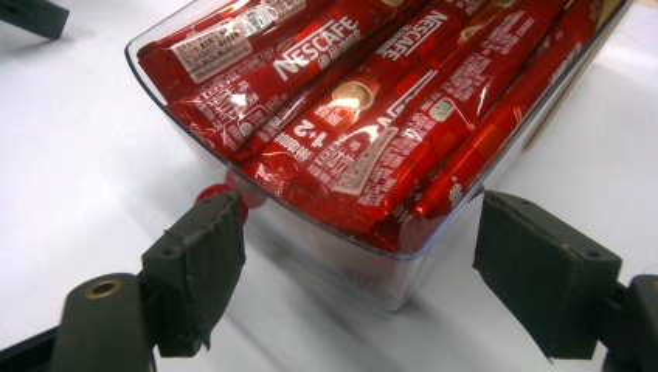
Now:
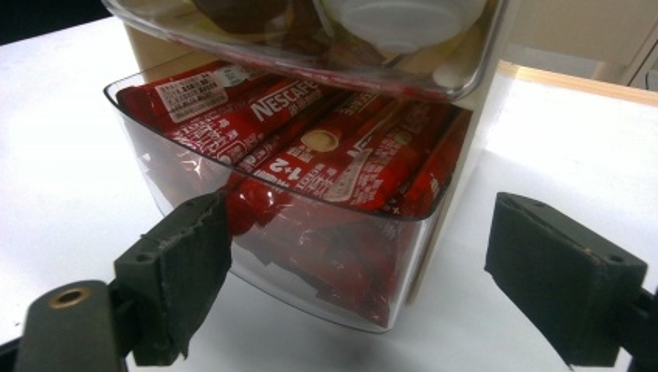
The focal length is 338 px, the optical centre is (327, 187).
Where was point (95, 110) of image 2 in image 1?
out of view
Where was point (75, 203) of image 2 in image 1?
hidden
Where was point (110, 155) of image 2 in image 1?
hidden
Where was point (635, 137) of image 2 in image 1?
out of view
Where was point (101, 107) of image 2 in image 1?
out of view
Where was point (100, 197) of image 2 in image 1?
hidden
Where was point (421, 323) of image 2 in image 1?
[533, 165]
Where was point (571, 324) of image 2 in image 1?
on the gripper
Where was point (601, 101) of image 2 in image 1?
out of view
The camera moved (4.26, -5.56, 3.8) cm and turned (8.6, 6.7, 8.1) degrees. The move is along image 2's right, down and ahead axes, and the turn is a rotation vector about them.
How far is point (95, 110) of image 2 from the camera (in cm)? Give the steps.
In image 1: out of view, so can't triangulate
Depth by eye ~ 26.5 cm
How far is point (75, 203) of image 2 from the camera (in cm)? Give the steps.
In image 1: hidden, so can't triangulate
Depth by eye ~ 19.1 cm
